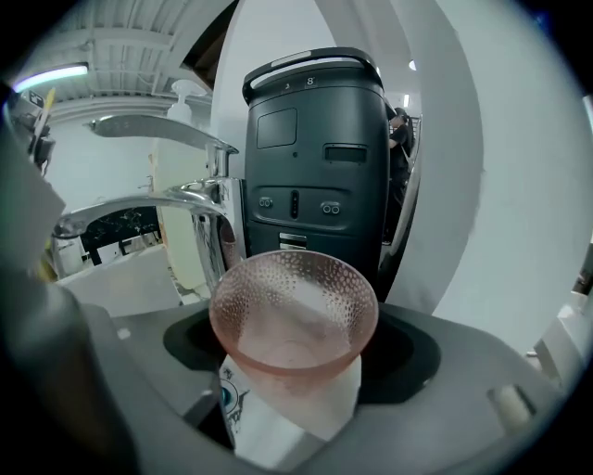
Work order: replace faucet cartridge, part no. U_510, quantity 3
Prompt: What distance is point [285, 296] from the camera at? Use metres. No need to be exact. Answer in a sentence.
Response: The image puts point [285, 296] at a depth of 0.10 m.

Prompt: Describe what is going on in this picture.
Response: A translucent pink cup with a dimpled pattern sits at the gripper, in front of a chrome faucet. Behind it stands a large dark panel-like object with rounded corners, next to white walls. A white pump bottle and a lit ceiling light are visible toward the left.

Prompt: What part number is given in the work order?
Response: U_510

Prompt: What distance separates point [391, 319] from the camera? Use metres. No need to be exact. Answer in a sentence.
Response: The camera's distance to point [391, 319] comes out to 0.06 m.

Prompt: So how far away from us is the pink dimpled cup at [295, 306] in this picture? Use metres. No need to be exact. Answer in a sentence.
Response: The pink dimpled cup at [295, 306] lies at roughly 0.10 m from the camera.

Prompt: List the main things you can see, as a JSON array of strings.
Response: ["pink translucent dimpled cup", "chrome faucet", "dark grey-green appliance or case", "white pump bottle", "ceiling light", "gripper"]

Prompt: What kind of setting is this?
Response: An indoor room with a sink area

